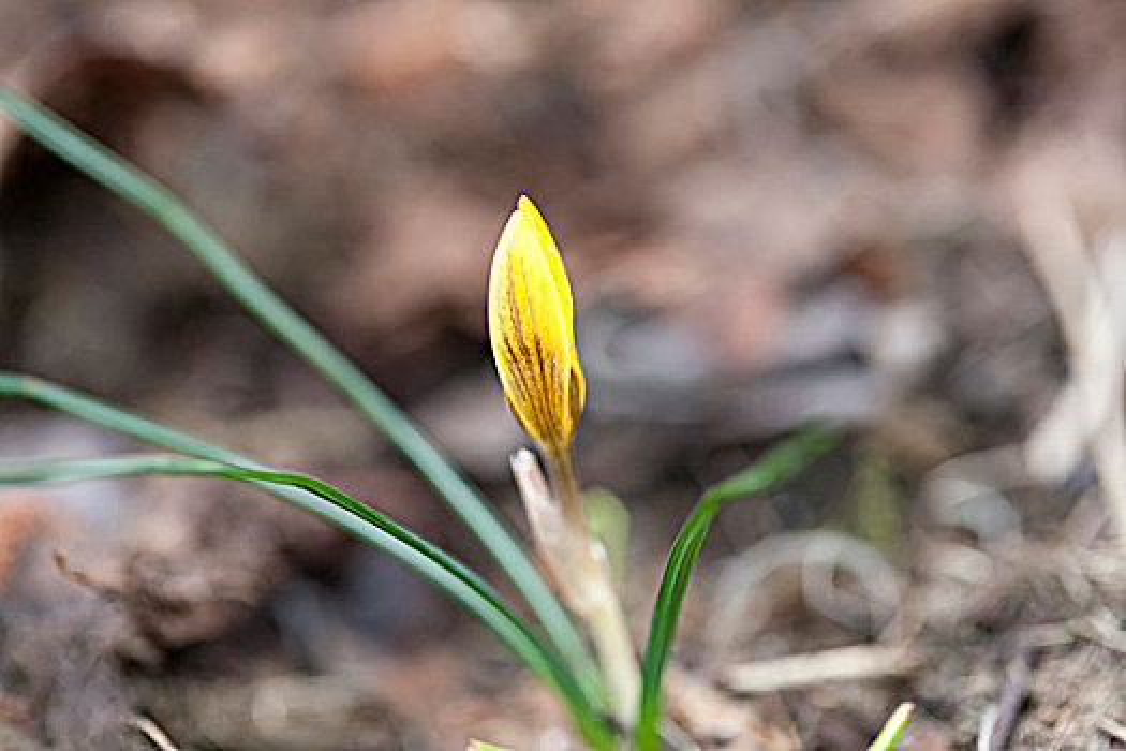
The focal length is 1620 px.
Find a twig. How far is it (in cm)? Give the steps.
Position in the image: (818, 668)
Edges: (721, 681), (916, 659)
Size in the image = sqrt((916 - 721)**2 + (681 - 659)**2) = 196 px
Physical size ~ 2.7 cm
Depth = focal length * physical size / size in the image = 1620 * 2.7 / 196 = 22.3 cm
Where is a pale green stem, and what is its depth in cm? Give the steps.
Position in the image: (595, 591)
Edges: (552, 449), (631, 726)
Size in the image = sqrt((631 - 552)**2 + (726 - 449)**2) = 288 px
Physical size ~ 3.7 cm
Depth = focal length * physical size / size in the image = 1620 * 3.7 / 288 = 20.8 cm
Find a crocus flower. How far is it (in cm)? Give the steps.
Position in the image: (535, 331)
Edges: (520, 198), (552, 451)
Size in the image = sqrt((552 - 520)**2 + (451 - 198)**2) = 255 px
Physical size ~ 2.8 cm
Depth = focal length * physical size / size in the image = 1620 * 2.8 / 255 = 17.8 cm
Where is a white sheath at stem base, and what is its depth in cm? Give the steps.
Position in the image: (582, 580)
Edges: (522, 449), (635, 715)
Size in the image = sqrt((635 - 522)**2 + (715 - 449)**2) = 289 px
Physical size ~ 3.7 cm
Depth = focal length * physical size / size in the image = 1620 * 3.7 / 289 = 20.7 cm
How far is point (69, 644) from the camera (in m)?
0.213
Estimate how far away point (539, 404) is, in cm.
18.8
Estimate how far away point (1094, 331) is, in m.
0.256
